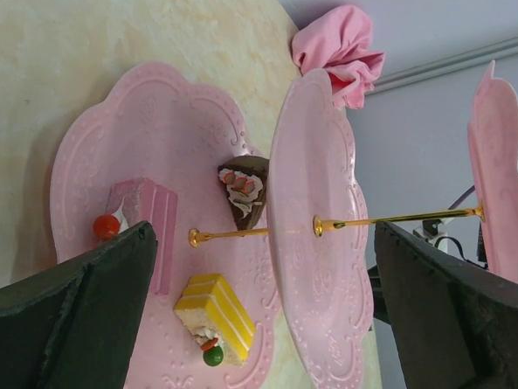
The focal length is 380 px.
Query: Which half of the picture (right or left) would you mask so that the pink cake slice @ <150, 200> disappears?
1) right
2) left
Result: 2
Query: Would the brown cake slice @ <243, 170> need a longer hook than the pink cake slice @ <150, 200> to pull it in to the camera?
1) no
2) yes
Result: 2
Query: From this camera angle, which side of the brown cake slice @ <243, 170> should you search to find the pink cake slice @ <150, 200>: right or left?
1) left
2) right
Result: 1
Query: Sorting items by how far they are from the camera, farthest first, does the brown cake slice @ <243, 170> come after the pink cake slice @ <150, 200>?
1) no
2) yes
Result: 1
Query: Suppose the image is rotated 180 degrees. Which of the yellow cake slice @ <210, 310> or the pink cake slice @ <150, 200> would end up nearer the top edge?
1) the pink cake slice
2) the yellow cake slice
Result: 2
